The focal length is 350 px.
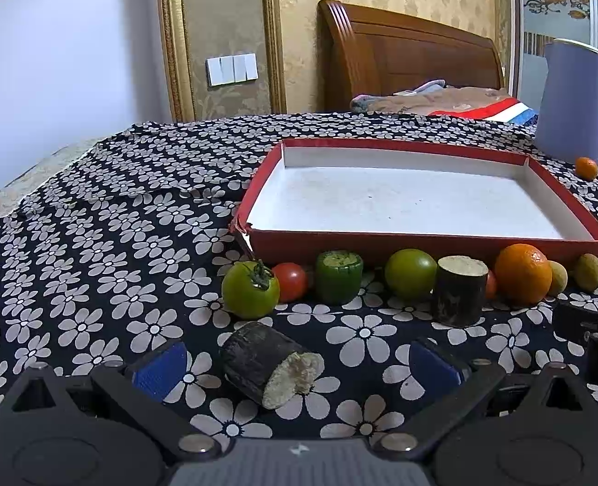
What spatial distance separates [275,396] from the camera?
5.78 inches

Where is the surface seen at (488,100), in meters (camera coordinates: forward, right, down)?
(1.460, 0.957, -0.731)

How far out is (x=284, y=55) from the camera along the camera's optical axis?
112.6 centimetres

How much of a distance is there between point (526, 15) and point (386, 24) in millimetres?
2533

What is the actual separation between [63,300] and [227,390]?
16.2 cm

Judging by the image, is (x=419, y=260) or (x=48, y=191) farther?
(x=48, y=191)

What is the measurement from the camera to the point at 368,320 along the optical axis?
0.191m

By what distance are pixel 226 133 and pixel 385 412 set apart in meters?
0.551

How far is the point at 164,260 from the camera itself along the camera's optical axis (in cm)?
27.0

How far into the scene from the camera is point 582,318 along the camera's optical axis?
135 millimetres

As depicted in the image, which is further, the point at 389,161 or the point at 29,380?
the point at 389,161

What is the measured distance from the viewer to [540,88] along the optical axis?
2557 mm

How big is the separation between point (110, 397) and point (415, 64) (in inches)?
68.68

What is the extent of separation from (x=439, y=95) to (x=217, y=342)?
4.914 ft

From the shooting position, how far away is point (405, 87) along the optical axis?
1421 mm

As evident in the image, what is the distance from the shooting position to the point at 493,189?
0.351 m

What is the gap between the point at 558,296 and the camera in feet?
0.685

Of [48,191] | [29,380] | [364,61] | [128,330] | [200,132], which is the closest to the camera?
[29,380]

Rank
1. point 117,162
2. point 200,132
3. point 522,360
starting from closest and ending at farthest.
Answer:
point 522,360
point 117,162
point 200,132

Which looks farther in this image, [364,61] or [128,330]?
[364,61]

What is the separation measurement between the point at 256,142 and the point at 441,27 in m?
1.716

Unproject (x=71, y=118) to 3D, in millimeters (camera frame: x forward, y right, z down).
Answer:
(790, -649, -365)

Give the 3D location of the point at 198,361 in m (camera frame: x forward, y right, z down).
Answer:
(0.178, -0.056, 0.065)
